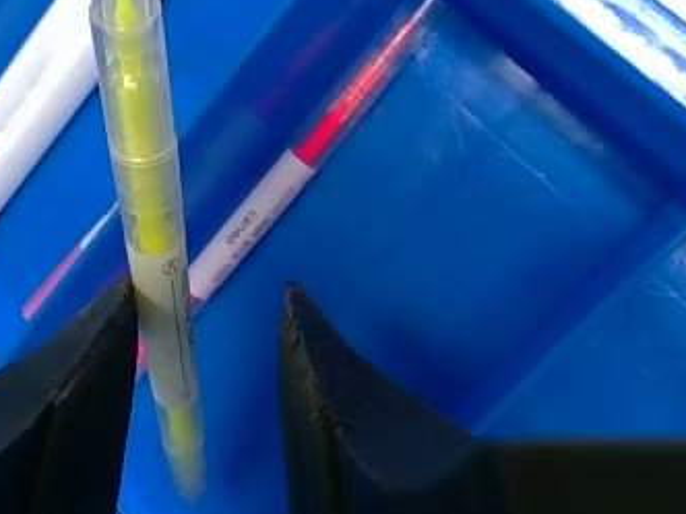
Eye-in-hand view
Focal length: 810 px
Given pixel (507, 446) and the yellow pen at (141, 168), return the one farther from the camera. Answer: The yellow pen at (141, 168)
Given the blue tray at (653, 75) and pixel (476, 197), return the one farther from the camera. Answer: Pixel (476, 197)
Given pixel (292, 190) and pixel (430, 451), return the one farther from the camera. Answer: Pixel (292, 190)
What's the camera depth reading for pixel (323, 151)? Round it. Answer: ~21 cm
camera to pixel (94, 269) distance pls
Round it. Answer: ~19 cm
Tell me the distance between the camera and pixel (362, 131). Round it. Answer: ~21 cm
